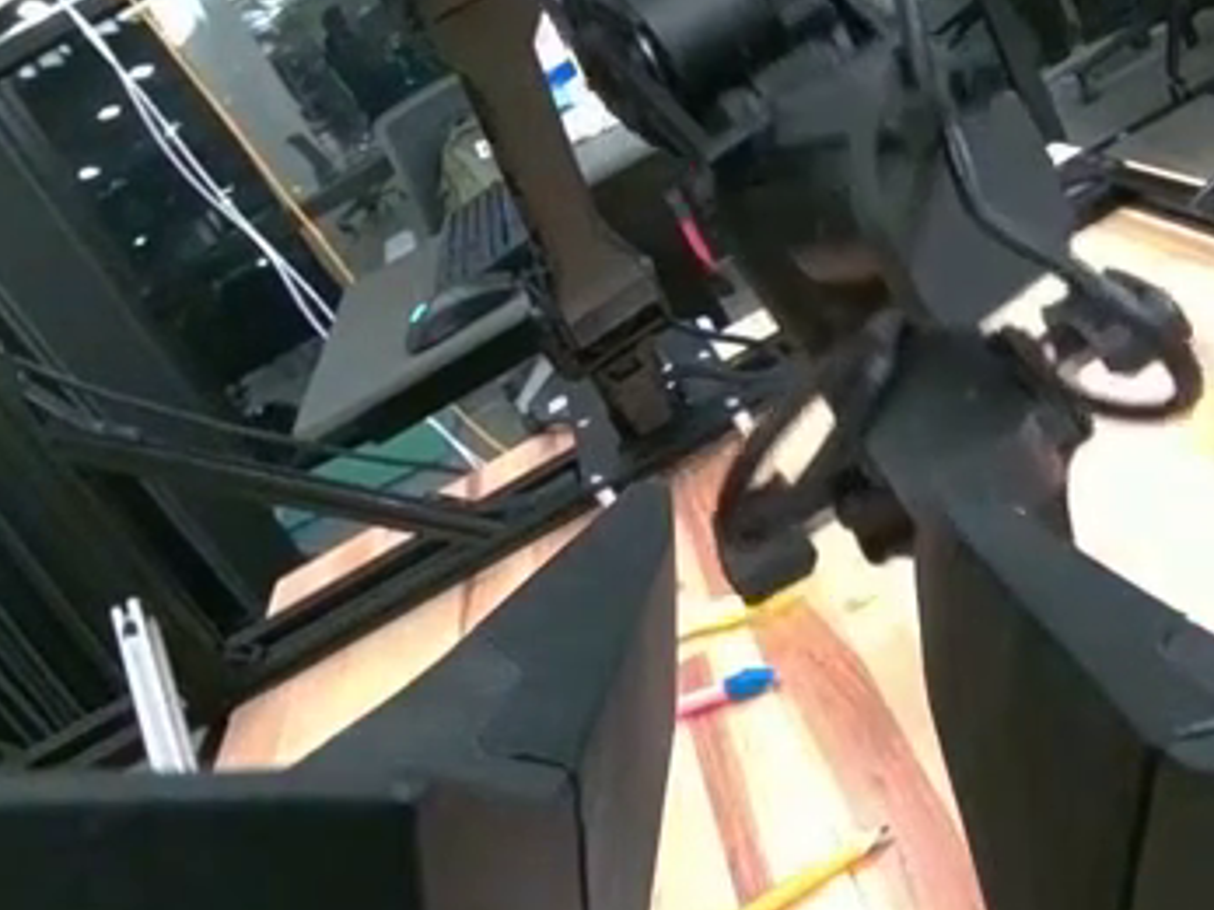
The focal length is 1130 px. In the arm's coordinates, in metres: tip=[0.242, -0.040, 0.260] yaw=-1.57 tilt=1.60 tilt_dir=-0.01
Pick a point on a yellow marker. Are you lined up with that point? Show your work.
Yellow marker: at (813, 876)
Spot straight below the gripper: below the picture
Offset right in the picture ≈ -0.100 m
Offset up in the picture ≈ 0.233 m
Picture right, in the arm's axes = (cos(yaw), sin(yaw)) = (cos(-1.57), sin(-1.57)) = (0.001, -1.000)
Picture up, in the arm's axes = (-sin(yaw), cos(yaw)) = (1.000, 0.001)
Move = offset right × picture right + offset up × picture up = -0.100 × (0.001, -1.000) + 0.233 × (1.000, 0.001) = (0.233, 0.100) m
Target = tip + move = (0.242, -0.040) + (0.233, 0.100) = (0.475, 0.060) m
Length of the move = √(0.233² + 0.100²) = 0.254 m
Lined up (within 0.02 m)? 0.254 ≥ 0.02, so no
